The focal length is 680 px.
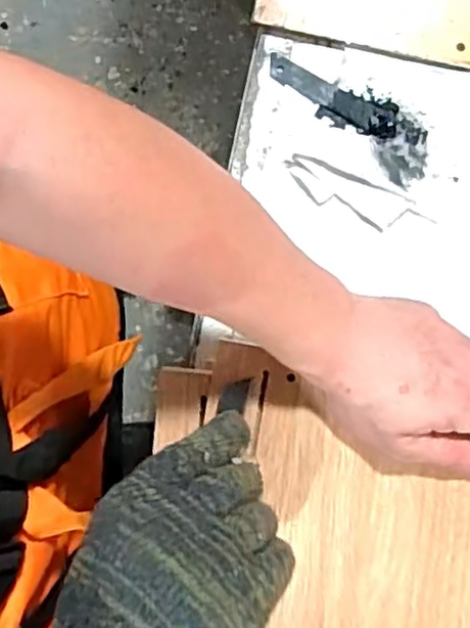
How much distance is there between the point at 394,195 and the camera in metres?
0.478

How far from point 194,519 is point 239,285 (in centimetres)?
11.1

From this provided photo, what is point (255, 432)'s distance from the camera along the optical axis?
16.93 inches

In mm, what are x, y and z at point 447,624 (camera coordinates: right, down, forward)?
(120, 164, 438)

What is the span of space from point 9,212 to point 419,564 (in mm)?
314

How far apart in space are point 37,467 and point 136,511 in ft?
0.402

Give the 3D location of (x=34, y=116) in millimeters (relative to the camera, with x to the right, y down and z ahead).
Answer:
(-71, -70, 231)

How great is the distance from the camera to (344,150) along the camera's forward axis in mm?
472

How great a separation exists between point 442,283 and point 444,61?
161 millimetres

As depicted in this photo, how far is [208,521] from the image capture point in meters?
0.360

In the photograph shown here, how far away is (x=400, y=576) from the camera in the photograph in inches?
17.24

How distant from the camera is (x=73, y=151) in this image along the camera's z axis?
9.50 inches

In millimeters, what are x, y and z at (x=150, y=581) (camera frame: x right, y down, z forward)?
(-36, 110, 341)

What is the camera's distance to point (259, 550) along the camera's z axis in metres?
0.370

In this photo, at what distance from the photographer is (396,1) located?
0.463m

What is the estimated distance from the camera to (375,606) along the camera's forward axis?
439mm

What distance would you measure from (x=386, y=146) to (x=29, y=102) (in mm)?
307

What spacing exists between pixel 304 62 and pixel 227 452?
0.270 metres
